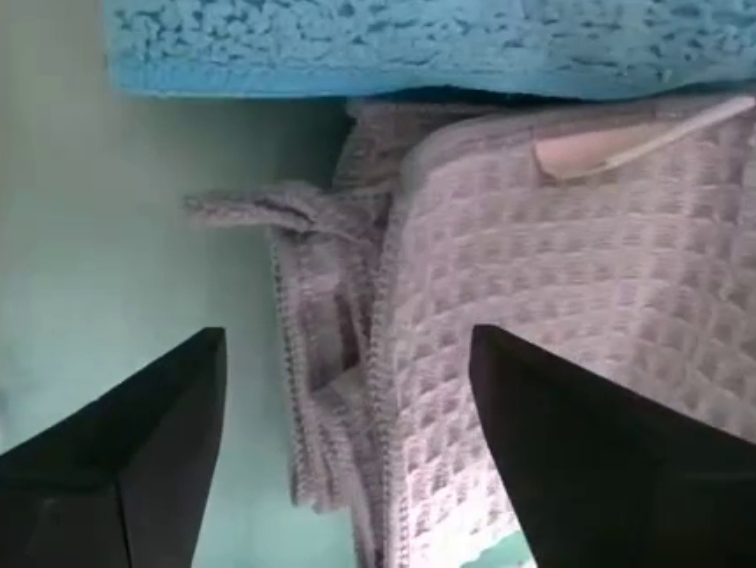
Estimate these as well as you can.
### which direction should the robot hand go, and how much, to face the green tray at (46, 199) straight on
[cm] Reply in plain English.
6.2 cm to the left and 2.5 cm up to line up with the green tray at (46, 199).

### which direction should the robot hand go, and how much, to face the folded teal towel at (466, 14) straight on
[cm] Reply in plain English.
1.6 cm to the right and 6.0 cm up to line up with the folded teal towel at (466, 14).

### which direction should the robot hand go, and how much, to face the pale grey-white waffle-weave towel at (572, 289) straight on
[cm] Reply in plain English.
4.7 cm to the right and 0.6 cm up to line up with the pale grey-white waffle-weave towel at (572, 289).

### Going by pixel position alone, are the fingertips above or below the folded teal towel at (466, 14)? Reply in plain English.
In the image, the fingertips are below the folded teal towel at (466, 14).

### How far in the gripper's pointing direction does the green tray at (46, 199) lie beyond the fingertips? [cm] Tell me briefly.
Around 1.7 cm forward.

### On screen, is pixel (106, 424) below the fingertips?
Yes.

